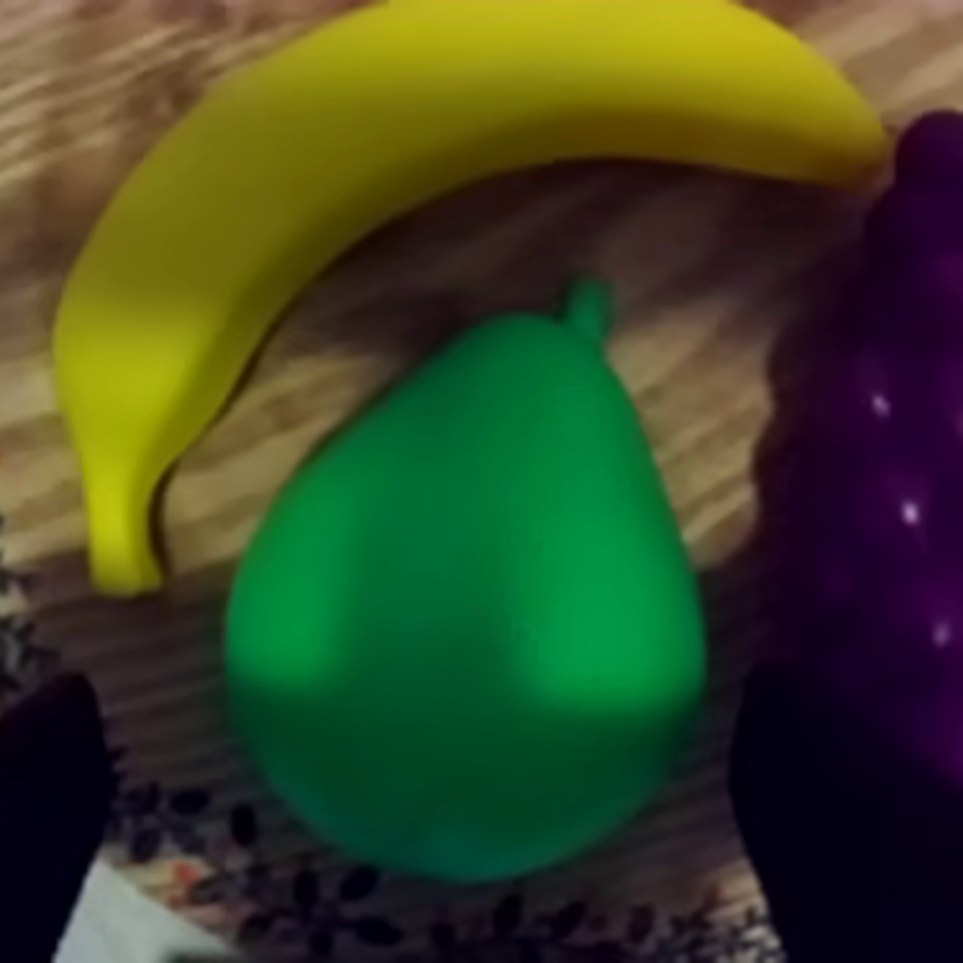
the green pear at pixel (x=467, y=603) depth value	11.3 centimeters
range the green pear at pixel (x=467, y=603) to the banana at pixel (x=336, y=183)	6.3 centimeters
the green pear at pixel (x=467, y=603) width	6.0 centimeters
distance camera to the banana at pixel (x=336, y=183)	13.6 centimeters
